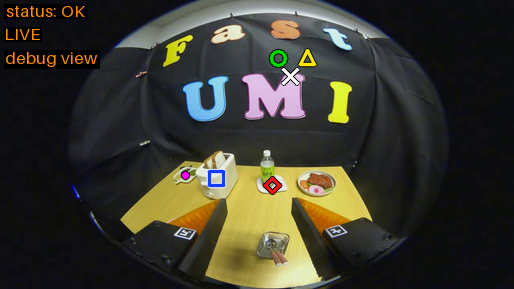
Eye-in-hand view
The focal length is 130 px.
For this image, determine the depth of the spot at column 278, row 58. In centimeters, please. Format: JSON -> {"estimate_cm": 58.9}
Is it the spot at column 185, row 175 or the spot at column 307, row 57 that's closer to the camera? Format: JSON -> {"estimate": "spot at column 307, row 57"}
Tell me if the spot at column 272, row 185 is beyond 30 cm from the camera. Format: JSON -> {"estimate": true}
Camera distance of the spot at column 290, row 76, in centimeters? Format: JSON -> {"estimate_cm": 62.8}
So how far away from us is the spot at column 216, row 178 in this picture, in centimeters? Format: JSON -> {"estimate_cm": 50.1}
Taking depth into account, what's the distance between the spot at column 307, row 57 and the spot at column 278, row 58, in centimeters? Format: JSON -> {"estimate_cm": 17.9}
